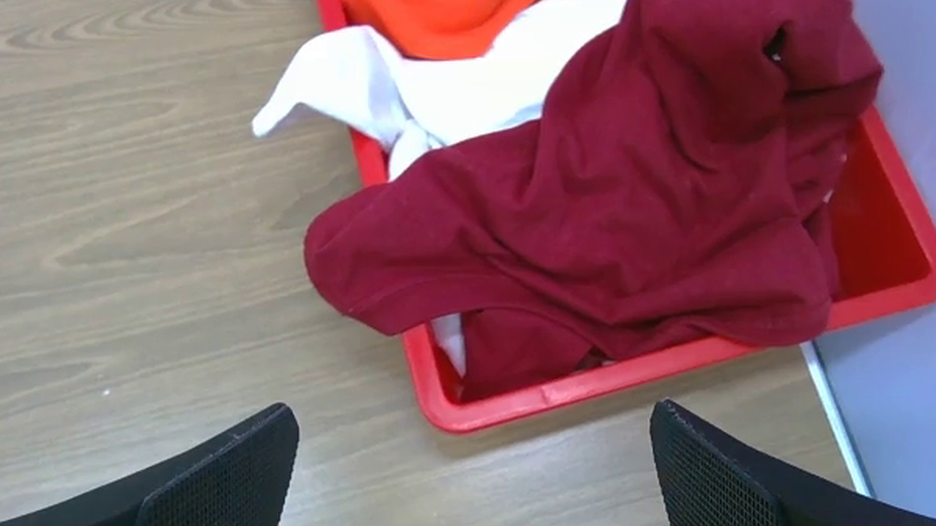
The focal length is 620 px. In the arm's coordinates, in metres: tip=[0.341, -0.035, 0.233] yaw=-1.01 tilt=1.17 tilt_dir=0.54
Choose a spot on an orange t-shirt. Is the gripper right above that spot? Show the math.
Orange t-shirt: pixel (443, 8)
Going straight down, the gripper lands at: (470, 481)
Gap right in the picture ≈ -0.016 m
Gap up in the picture ≈ 0.279 m
Picture right, in the arm's axes = (cos(yaw), sin(yaw)) = (cos(-1.01), sin(-1.01)) = (0.532, -0.847)
Picture up, in the arm's axes = (-sin(yaw), cos(yaw)) = (0.847, 0.532)
Move = gap right × picture right + gap up × picture up = -0.016 × (0.532, -0.847) + 0.279 × (0.847, 0.532) = (0.228, 0.162) m
Target = tip + move = (0.341, -0.035) + (0.228, 0.162) = (0.569, 0.127) m
Length of the move = √(0.228² + 0.162²) = 0.280 m
Lined up (within 0.02 m)? 0.280 ≥ 0.02, so no
